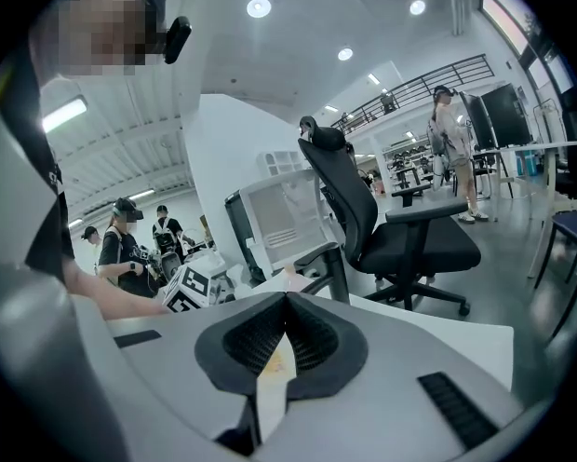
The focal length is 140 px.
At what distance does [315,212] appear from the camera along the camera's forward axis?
33.90 inches

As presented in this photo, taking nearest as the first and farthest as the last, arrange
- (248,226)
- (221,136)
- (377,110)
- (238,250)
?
(248,226), (238,250), (221,136), (377,110)

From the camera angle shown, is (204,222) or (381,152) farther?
(381,152)

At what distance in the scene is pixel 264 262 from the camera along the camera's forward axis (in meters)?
0.793

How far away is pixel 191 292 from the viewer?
200 millimetres

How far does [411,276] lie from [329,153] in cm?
66.2

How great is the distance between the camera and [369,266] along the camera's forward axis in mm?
531

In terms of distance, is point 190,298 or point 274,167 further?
point 274,167

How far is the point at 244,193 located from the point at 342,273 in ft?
1.915

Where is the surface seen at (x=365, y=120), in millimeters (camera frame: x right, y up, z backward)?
(3042, 4276, -4218)

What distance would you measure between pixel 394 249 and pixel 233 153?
2.784 metres

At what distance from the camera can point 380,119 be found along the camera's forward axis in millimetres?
3657

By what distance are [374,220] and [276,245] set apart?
0.576 metres

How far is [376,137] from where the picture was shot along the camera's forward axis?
4.187 m

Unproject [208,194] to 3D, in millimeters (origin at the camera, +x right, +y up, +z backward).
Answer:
(-987, 451, -1567)

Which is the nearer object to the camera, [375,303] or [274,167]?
[375,303]

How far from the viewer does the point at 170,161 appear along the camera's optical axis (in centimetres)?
256.6

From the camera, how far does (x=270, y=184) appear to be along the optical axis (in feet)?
2.229

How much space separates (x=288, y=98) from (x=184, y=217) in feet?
21.701

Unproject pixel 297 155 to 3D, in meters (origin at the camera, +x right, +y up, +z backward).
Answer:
(0.225, 1.870, -3.194)

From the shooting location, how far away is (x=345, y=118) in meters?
4.792

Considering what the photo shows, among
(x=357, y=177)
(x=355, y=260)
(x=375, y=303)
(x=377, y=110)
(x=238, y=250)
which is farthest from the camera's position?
(x=377, y=110)

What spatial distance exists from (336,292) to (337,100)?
291.77 inches
